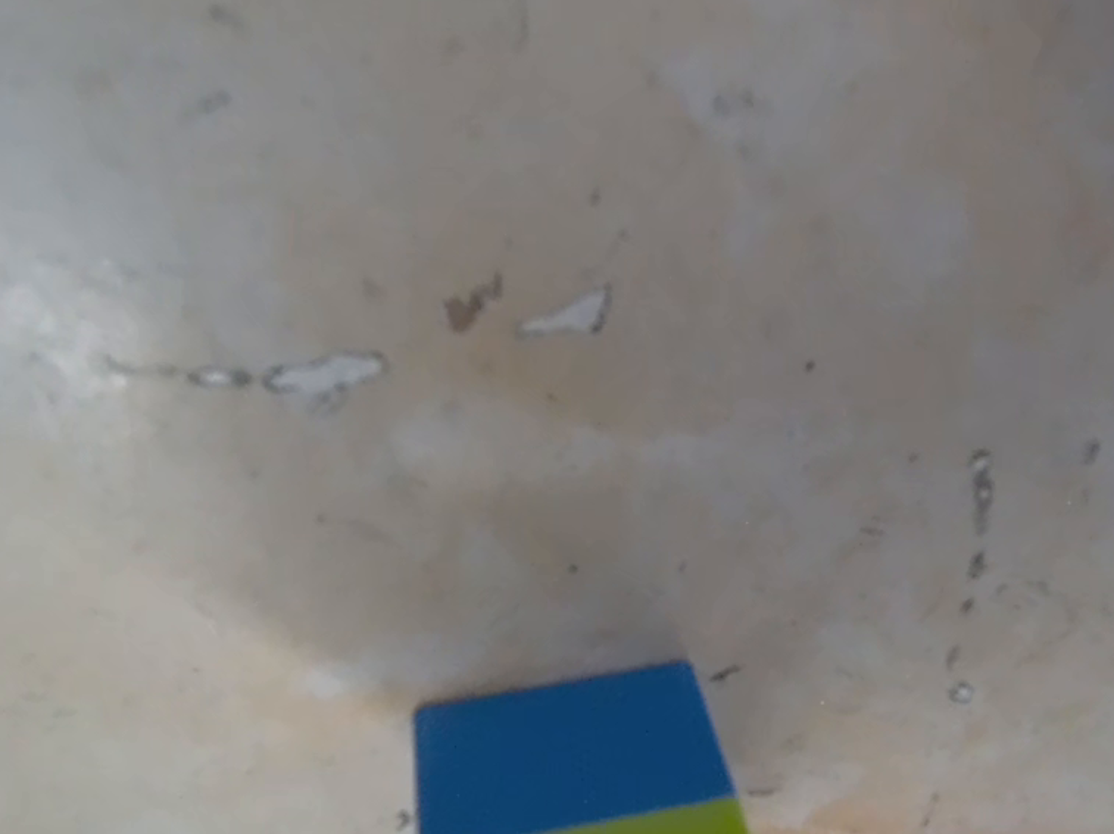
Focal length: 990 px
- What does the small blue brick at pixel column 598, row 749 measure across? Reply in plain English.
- Something like 0.012 meters.
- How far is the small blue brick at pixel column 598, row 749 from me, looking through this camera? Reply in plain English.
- I'd say 0.092 meters.
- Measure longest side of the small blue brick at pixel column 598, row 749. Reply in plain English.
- Probably 0.027 meters.
